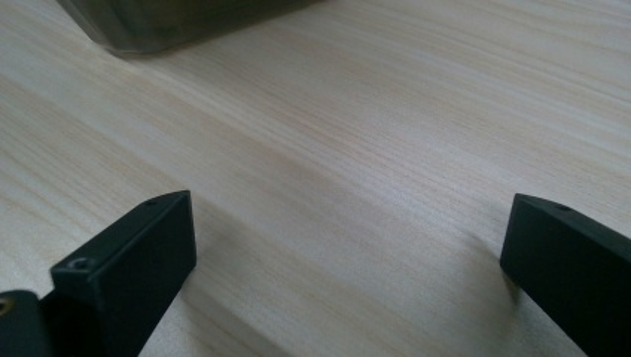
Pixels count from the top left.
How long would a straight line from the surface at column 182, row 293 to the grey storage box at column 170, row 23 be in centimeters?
10.6 cm
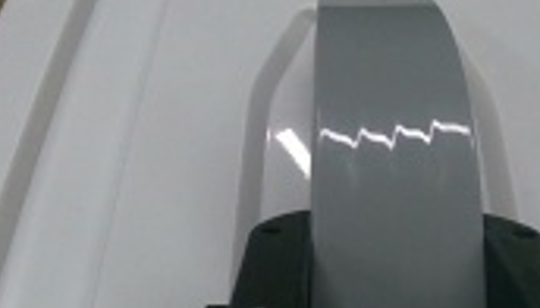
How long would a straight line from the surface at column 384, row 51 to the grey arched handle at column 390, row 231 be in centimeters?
2.9 cm
